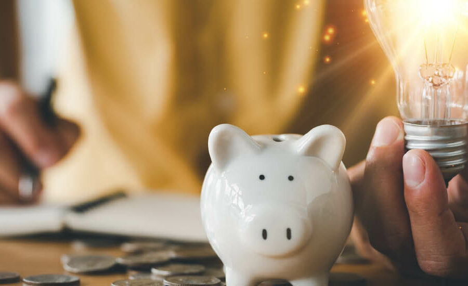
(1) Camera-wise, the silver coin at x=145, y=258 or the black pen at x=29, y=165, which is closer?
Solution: The silver coin
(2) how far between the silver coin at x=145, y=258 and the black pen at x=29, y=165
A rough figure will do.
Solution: Approx. 26cm
